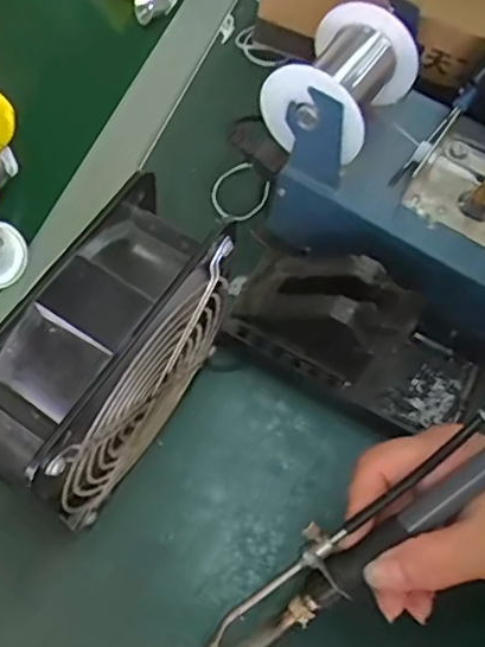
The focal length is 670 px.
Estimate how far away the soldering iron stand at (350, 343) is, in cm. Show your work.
Edges: (243, 279), (468, 397)
Actual size ≈ 15.2 cm
Size in the image = √((468 - 243)² + (397 - 279)²) = 254 px
Depth = focal length · actual size / size in the image = 670 · 15.2 / 254 = 40.1 cm
